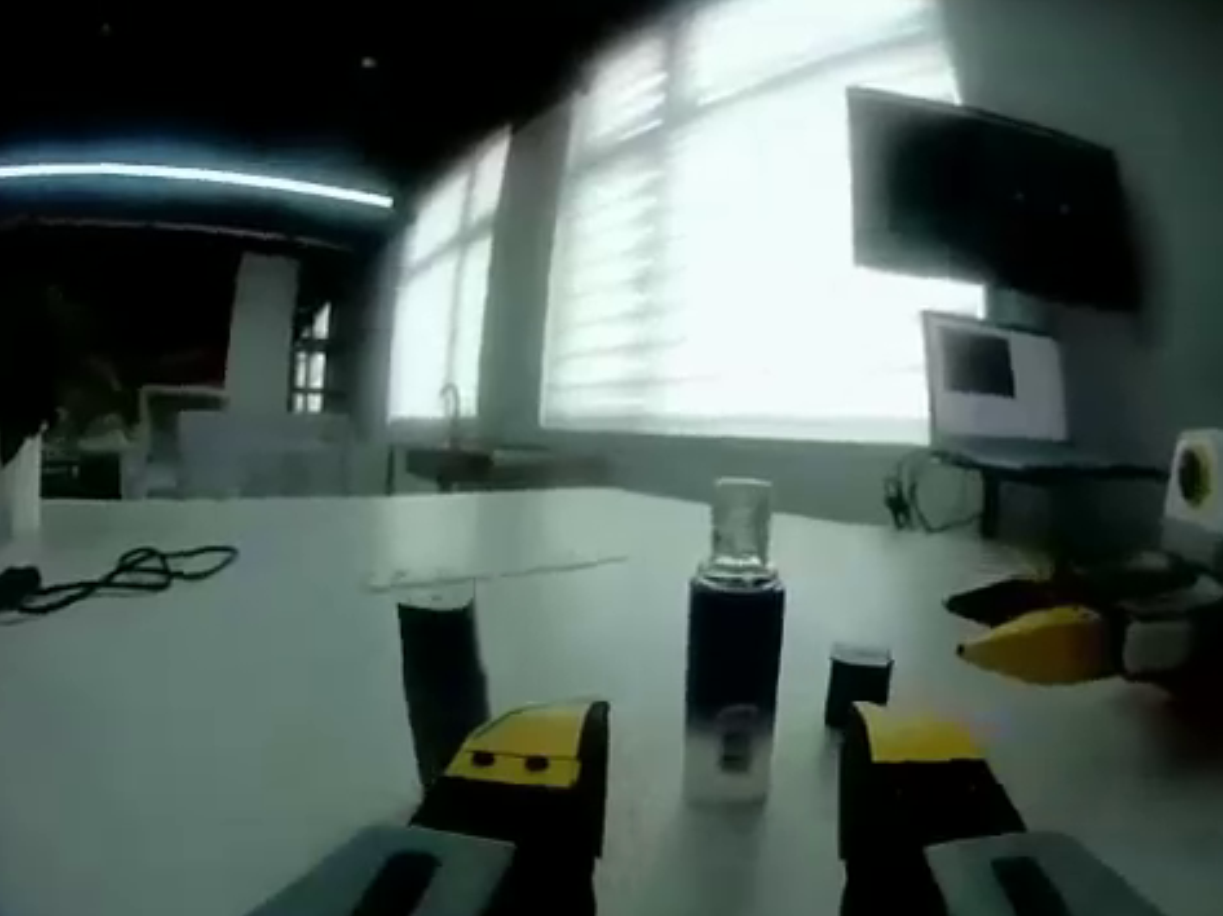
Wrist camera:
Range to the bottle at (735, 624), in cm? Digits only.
16.2

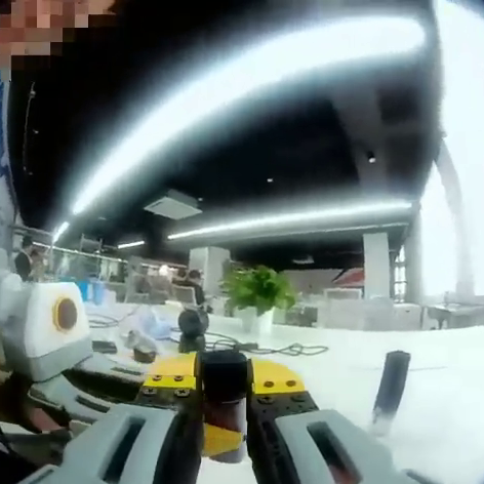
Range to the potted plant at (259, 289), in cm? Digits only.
89.9

